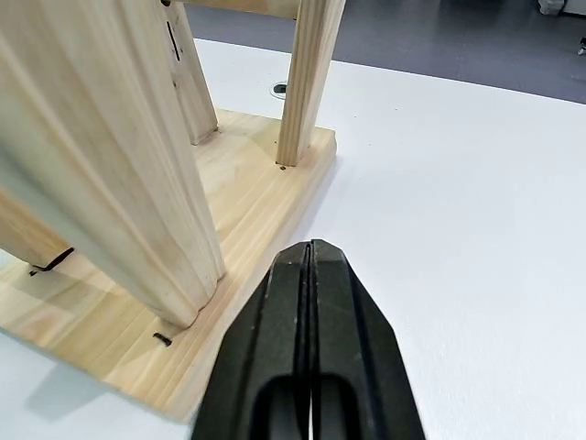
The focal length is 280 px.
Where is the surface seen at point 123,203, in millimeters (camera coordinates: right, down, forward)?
(-53, -9, 83)

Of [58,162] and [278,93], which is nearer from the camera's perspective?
[58,162]

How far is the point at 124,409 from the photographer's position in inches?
5.50

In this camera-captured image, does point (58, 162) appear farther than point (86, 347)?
No

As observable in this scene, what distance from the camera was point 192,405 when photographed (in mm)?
136

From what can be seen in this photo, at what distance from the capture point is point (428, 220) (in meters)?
0.231

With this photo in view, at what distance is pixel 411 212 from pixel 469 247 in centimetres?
5.1

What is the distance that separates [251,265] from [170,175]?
0.082 metres

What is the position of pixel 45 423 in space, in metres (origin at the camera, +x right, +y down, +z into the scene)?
(-0.126, 0.093, 0.134)

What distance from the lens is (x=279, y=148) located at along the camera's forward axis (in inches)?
8.88

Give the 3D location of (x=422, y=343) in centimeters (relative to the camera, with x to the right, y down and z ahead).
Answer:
(7.1, 6.5, 16.5)

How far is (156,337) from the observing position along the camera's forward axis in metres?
0.135

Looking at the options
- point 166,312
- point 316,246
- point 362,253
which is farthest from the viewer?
point 362,253

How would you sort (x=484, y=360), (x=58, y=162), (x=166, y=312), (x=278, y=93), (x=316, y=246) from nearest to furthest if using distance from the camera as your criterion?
(x=58, y=162) → (x=316, y=246) → (x=166, y=312) → (x=484, y=360) → (x=278, y=93)

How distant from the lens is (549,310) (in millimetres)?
179

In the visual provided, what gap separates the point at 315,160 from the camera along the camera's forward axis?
0.236 metres

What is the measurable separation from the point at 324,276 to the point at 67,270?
0.578ft

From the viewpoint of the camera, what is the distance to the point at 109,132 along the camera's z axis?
0.235 feet

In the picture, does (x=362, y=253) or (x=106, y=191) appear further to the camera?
(x=362, y=253)

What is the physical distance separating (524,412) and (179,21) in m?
0.341

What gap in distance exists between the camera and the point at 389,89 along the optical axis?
0.392 m

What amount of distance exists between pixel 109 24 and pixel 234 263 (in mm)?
123

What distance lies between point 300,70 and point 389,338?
17.4 cm
